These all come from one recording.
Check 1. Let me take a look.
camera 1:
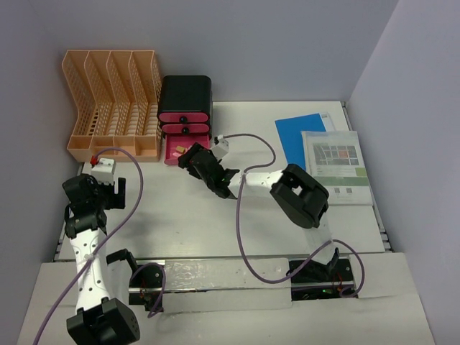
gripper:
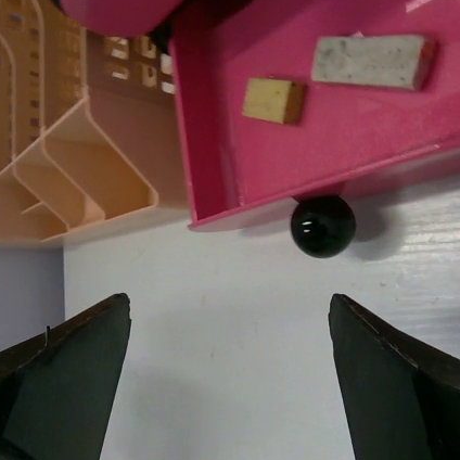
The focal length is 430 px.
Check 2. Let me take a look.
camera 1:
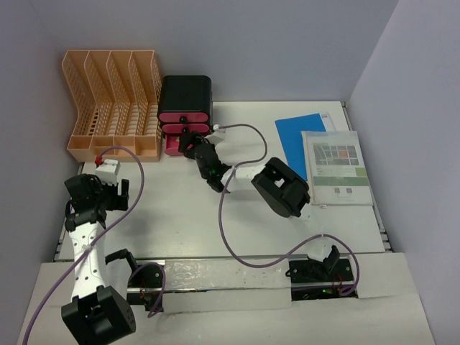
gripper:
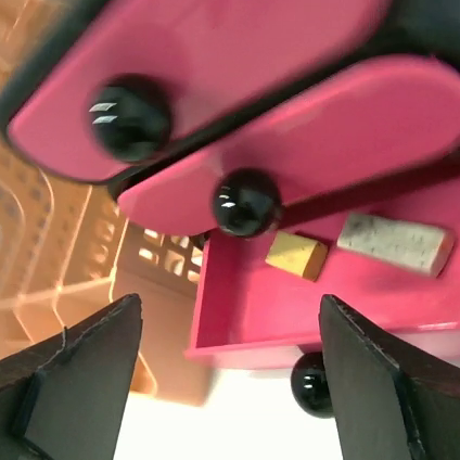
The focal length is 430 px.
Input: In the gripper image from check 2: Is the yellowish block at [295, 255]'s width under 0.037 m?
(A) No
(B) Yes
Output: (B) Yes
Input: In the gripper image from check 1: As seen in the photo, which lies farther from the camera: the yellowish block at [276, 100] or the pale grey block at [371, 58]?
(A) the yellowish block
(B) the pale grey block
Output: (A) the yellowish block
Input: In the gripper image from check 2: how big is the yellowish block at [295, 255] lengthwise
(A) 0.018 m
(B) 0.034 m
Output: (B) 0.034 m
